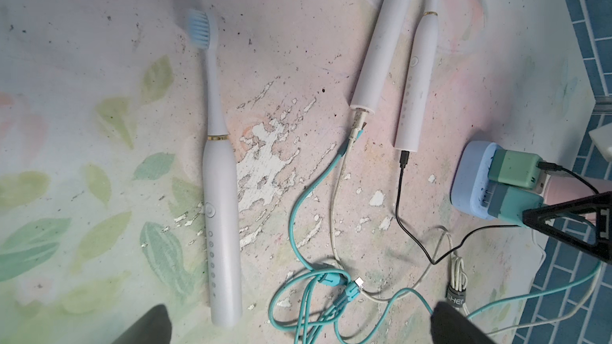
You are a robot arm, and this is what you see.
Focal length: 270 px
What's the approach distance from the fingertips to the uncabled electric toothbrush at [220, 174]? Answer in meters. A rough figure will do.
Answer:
Approximately 0.10 meters
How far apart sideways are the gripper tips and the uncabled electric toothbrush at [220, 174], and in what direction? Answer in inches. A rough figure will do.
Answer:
2 inches to the left
